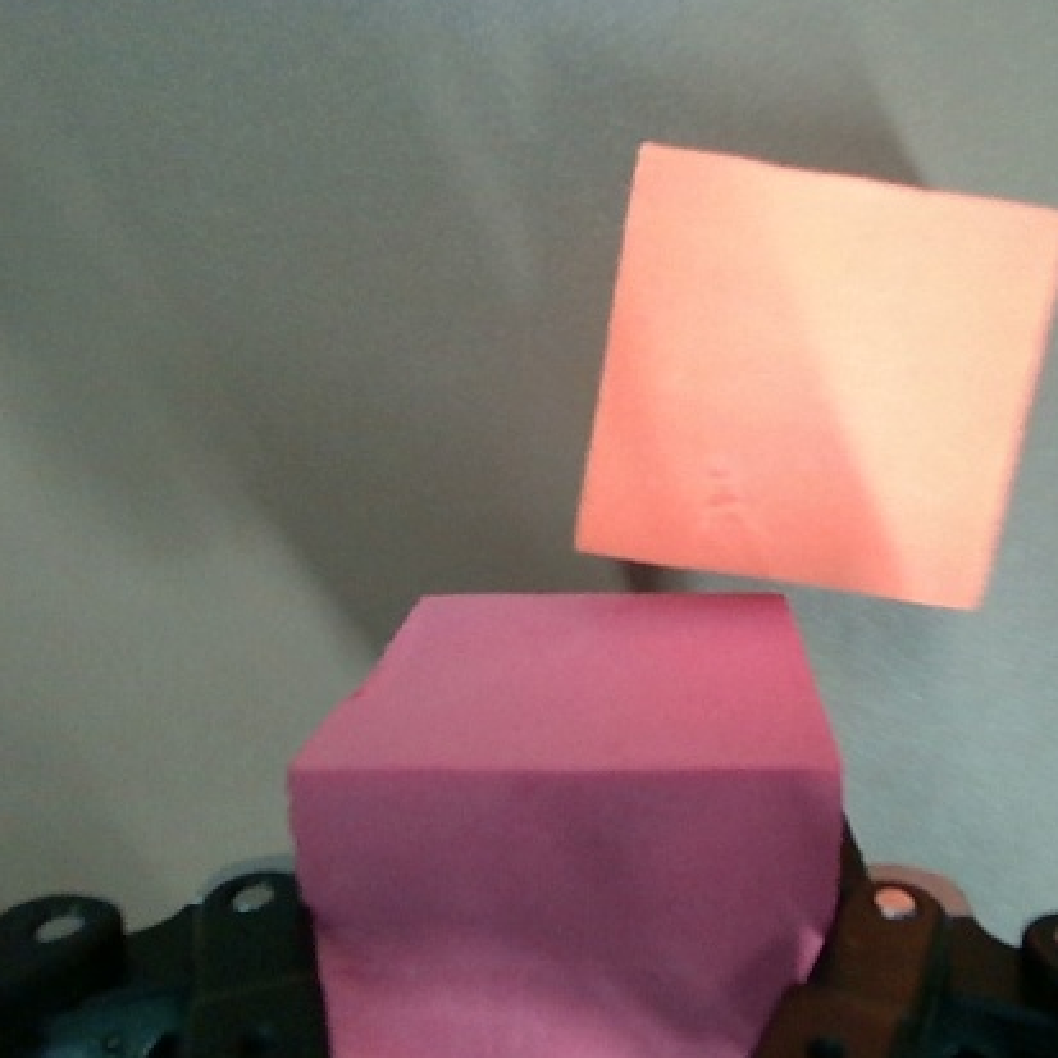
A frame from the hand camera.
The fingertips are 5.3 cm off the table.
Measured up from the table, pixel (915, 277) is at 6.0 cm.
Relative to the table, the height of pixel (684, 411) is 6.0 cm.
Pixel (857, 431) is 6.0 cm above the table.
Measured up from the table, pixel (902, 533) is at 6.0 cm.
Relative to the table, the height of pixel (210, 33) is 0.0 cm.
